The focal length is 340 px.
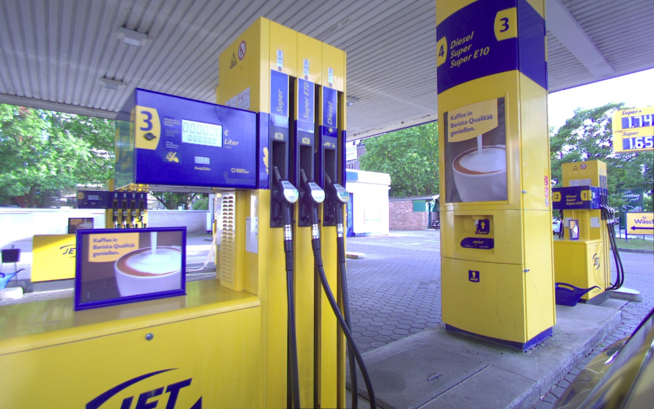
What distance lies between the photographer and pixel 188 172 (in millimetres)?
1227

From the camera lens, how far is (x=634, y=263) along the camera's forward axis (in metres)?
11.2

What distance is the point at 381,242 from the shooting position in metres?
18.8

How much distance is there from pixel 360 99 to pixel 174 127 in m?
1.00

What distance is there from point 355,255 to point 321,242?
139 cm

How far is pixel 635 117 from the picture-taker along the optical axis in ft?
53.7

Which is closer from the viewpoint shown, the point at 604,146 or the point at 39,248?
the point at 39,248

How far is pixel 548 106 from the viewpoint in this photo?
3887 millimetres

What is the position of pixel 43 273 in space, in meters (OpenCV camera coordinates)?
(-5.27, 1.33, 6.37)

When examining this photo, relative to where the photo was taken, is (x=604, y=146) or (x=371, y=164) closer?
(x=604, y=146)

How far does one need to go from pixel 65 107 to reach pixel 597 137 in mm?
31822

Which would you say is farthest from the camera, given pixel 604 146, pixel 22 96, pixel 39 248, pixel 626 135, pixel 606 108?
pixel 604 146

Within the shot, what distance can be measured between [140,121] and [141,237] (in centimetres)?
751

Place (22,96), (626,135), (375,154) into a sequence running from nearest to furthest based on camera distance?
(22,96) → (626,135) → (375,154)

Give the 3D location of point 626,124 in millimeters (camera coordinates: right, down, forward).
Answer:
(14836, -3582, 16492)

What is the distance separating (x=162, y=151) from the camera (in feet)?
4.50

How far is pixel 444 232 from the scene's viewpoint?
380cm

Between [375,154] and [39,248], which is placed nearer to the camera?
[39,248]

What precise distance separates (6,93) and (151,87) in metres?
12.0

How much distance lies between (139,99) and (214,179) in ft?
1.34

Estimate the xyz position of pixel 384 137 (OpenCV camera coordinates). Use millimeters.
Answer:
(7070, -6913, 38629)

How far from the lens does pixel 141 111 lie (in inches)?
52.1

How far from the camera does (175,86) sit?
126 cm
